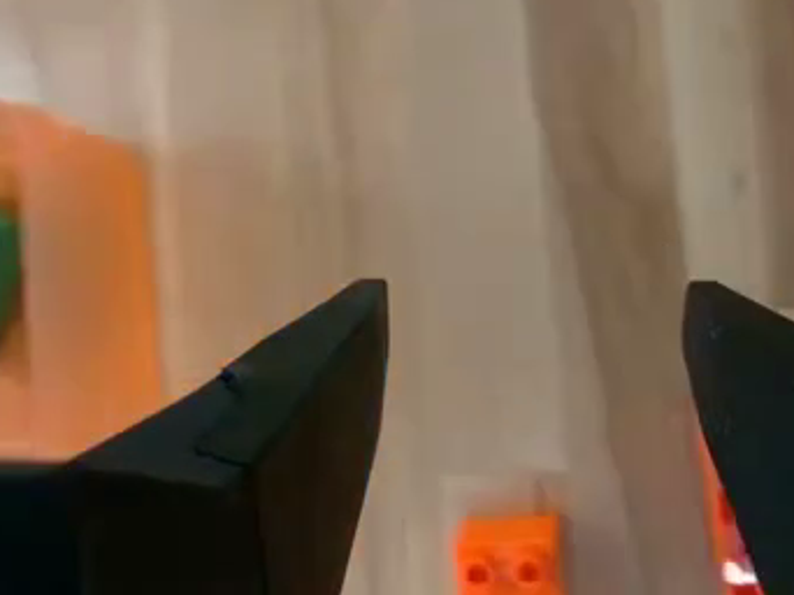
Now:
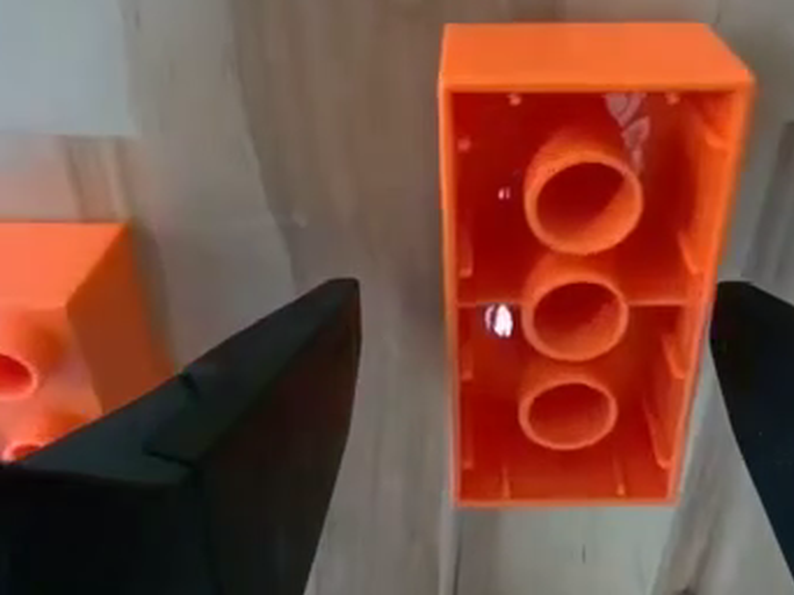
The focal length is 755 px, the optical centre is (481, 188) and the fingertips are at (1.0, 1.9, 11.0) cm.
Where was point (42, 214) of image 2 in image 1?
[517, 513]
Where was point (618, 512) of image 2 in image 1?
out of view
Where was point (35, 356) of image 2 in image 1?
[537, 565]
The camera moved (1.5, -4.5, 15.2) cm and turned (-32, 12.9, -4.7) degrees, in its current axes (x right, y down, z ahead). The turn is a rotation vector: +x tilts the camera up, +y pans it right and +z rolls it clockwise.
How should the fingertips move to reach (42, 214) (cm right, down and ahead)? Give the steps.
In image 1: (517, 513)
Lens distortion: small
With the camera's turn undone = (517, 513) rotated by (32, -12.9, 4.7) degrees = (336, 67)
Parallax in x = 336 - 42 = 294 px
Pixels from centre = 336 - 481 = -145 px
Depth = (focal length × move right - pixels from centre × move ahead) / parallax = (755 × 1.5 - (-145) × 15.2) / 294 = (1132.5 - (-2204)) / 294 = 3336.5 / 294 = 11.3 cm
Right of the camera = (x - centre x) × depth / focal length = (42 - 481) × 11.3 / 755 = -6.6 cm
Down from the camera = (y - centre y) × depth / focal length = (214 - 188) × 11.3 / 755 = 0.4 cm
From the fingertips = (right, down, depth) - fingertips = (-6.6, 0.4, 11.3) - (1.0, 1.9, 11.0) = (-7.6, -1.5, 0.3) cm
If I closed now, would that point be between the fingertips? no
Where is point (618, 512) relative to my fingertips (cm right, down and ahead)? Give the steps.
In image 1: out of view, so can't triangulate
Depth ≈ 14.1 cm
Right of the camera = (x - centre x) × depth / focal length = (618 - 481) × 14.1 / 755 = 2.6 cm
Down from the camera = (y - centre y) × depth / focal length = (512 - 188) × 14.1 / 755 = 6.1 cm
From the fingertips = (right, down, depth) - fingertips = (2.6, 6.1, 14.1) - (1.0, 1.9, 11.0) = (1.6, 4.2, 3.1) cm
If I closed now, would that point be between the fingertips? no
